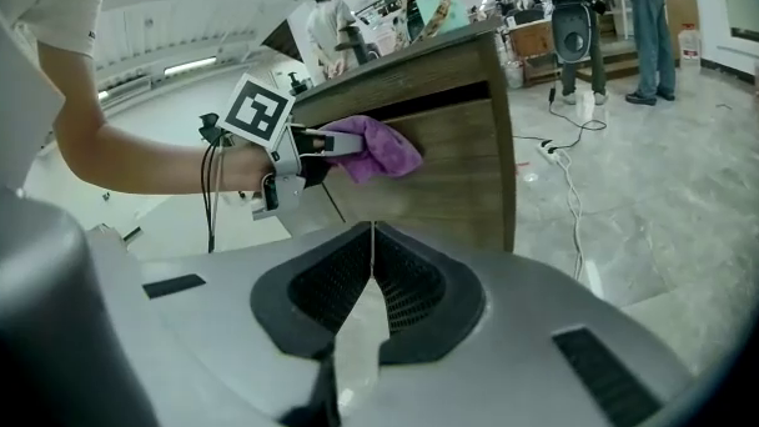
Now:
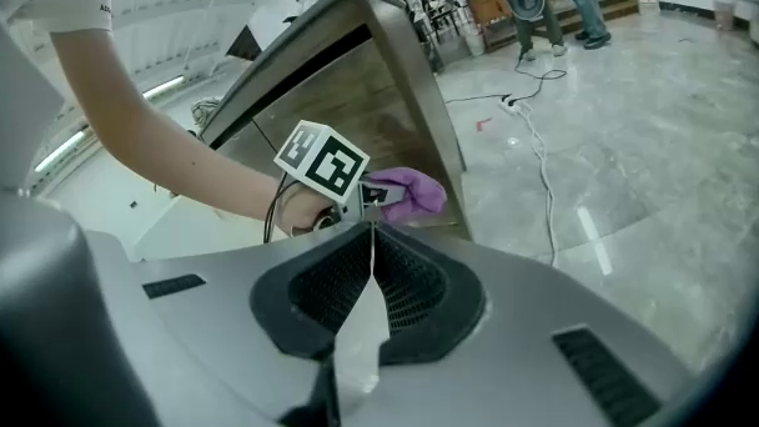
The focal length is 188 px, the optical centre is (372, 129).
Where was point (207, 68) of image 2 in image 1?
[241, 54]
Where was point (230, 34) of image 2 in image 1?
[268, 25]
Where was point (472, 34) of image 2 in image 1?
[512, 65]
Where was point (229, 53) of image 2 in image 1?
[264, 43]
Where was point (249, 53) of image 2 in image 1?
[283, 46]
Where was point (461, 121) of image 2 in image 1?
hidden
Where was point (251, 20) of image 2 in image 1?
[291, 15]
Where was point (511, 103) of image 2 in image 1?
[551, 150]
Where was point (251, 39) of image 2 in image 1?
[288, 33]
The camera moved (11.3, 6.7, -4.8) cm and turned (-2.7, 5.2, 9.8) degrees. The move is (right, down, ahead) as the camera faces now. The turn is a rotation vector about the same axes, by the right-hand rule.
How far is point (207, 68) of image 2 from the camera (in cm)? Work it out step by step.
Match in image 1: (241, 54)
Lens distortion: too large to triangulate
Estimated depth ≈ 389.8 cm
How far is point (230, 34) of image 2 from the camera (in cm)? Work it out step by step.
Match in image 1: (268, 25)
Lens distortion: too large to triangulate
Estimated depth ≈ 336.0 cm
